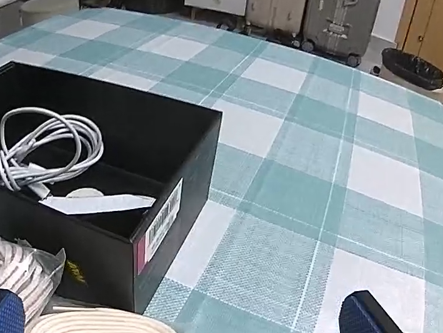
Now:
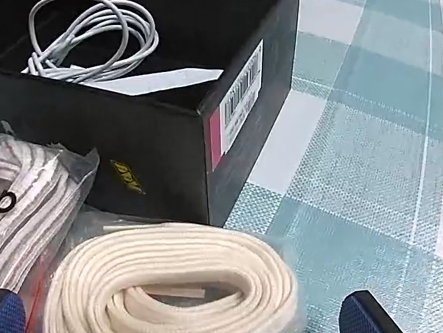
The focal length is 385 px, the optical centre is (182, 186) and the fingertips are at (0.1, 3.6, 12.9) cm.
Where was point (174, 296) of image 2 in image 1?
out of view
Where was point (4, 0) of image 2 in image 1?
out of view
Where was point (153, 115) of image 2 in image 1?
[98, 236]
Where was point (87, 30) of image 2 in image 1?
[46, 135]
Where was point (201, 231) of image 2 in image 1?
[126, 316]
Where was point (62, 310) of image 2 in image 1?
out of view
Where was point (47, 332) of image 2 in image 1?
out of view
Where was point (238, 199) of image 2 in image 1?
[157, 290]
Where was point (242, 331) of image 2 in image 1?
out of view
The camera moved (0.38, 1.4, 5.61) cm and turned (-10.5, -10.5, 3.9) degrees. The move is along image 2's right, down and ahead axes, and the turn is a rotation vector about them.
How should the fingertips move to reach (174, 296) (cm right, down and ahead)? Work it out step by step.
Same point in image 1: out of view, so can't triangulate
Estimated depth ≈ 13.5 cm
Right of the camera = (x - centre x) * depth / focal length = (174 - 182) * 13.5 / 385 = -0.3 cm
Down from the camera = (y - centre y) * depth / focal length = (296 - 186) * 13.5 / 385 = 3.9 cm
Offset = (right, down, depth) - fingertips = (-0.3, 3.9, 13.5) - (0.1, 3.6, 12.9) = (-0.4, 0.3, 0.6) cm
Would closing now pinch that exact spot? yes
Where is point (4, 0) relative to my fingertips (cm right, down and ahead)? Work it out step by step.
Same point in image 1: out of view, so can't triangulate
Estimated depth ≈ 21.7 cm
Right of the camera ≈ -12.0 cm
Down from the camera ≈ -12.5 cm
Offset = (right, down, depth) - fingertips = (-12.0, -12.5, 21.7) - (0.1, 3.6, 12.9) = (-12.1, -16.1, 8.8) cm
Would closing now pinch that exact spot? no
